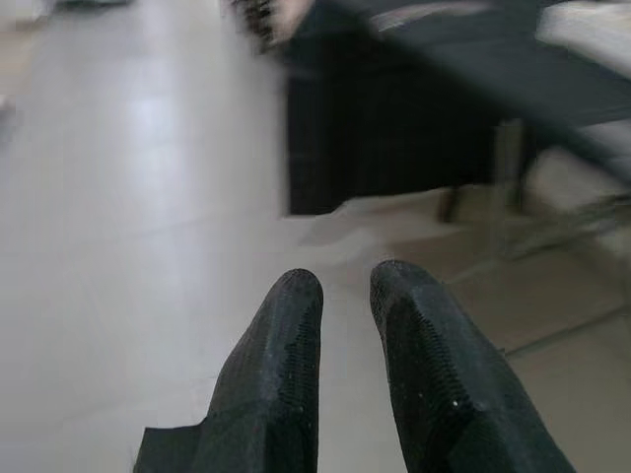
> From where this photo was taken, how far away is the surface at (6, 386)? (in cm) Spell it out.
eighty-seven centimetres
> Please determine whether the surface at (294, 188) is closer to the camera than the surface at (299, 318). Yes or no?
no
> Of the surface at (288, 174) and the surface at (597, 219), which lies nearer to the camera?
the surface at (597, 219)
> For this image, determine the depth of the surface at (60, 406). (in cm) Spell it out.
eighty-five centimetres
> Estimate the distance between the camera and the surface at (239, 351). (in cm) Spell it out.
seven centimetres
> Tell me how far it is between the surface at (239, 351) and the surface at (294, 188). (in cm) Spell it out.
one hundred centimetres
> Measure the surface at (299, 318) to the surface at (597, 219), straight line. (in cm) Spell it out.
ninety-five centimetres
